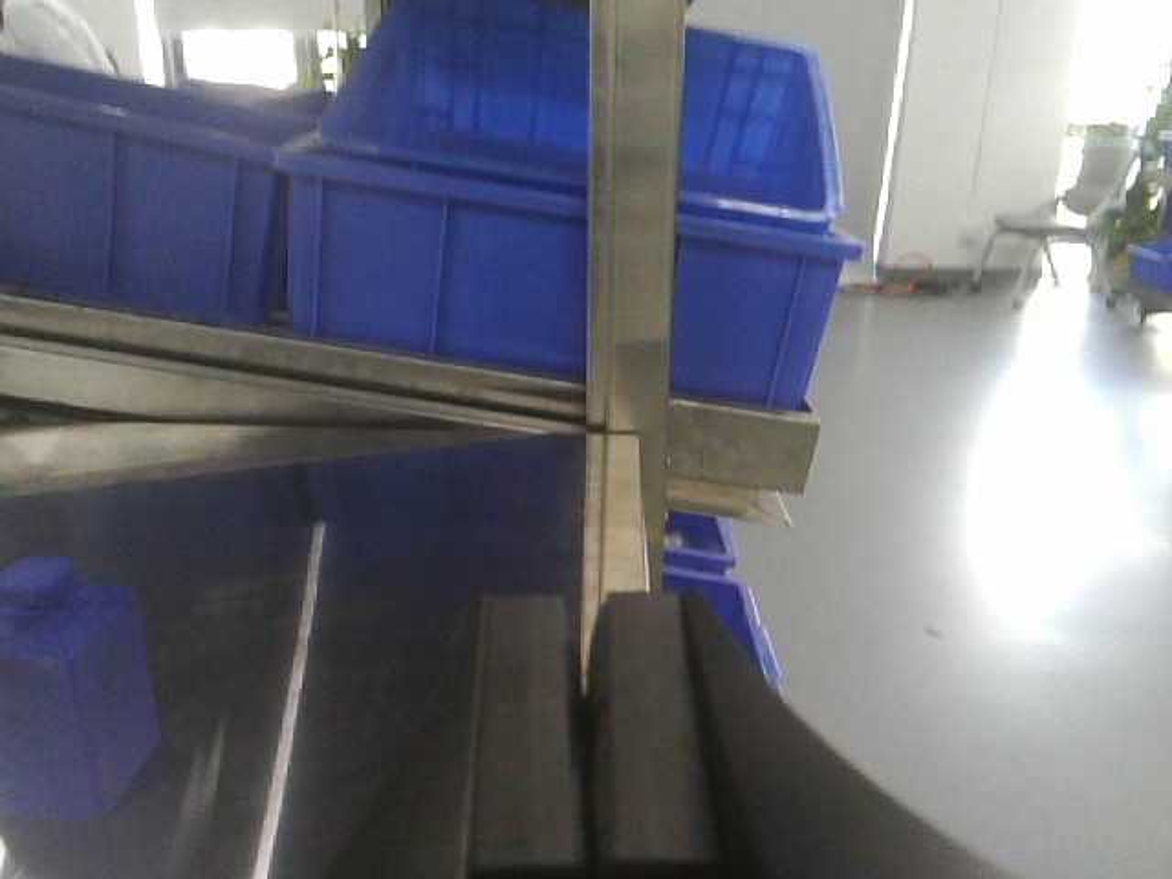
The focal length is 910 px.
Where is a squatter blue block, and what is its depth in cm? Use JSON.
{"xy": [79, 718], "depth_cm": 32.4}
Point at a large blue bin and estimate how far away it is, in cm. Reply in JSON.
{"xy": [478, 83], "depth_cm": 97.0}
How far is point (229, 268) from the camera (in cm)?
80.2
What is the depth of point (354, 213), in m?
0.733
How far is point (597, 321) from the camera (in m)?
0.683
